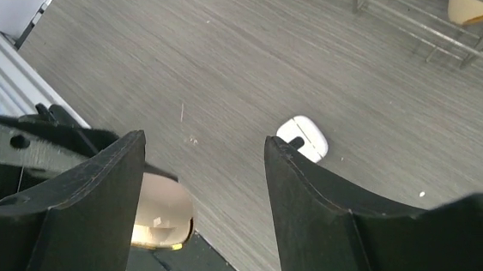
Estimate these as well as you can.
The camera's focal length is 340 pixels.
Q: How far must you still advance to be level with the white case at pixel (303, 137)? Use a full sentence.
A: The along-axis distance from the fingertips to the white case at pixel (303, 137) works out to 0.119 m.
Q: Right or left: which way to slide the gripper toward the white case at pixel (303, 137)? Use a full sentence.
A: For alignment with the white case at pixel (303, 137), the direction of travel is right.
